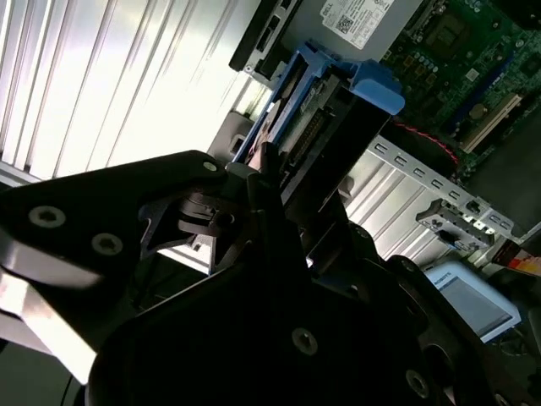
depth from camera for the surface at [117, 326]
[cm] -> 6.3 cm.
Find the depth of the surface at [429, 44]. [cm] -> 38.1 cm.
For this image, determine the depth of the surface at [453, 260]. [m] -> 0.543 m.
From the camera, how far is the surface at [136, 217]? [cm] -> 7.9 cm.
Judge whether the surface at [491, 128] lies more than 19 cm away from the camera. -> Yep.
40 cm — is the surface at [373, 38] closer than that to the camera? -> Yep.
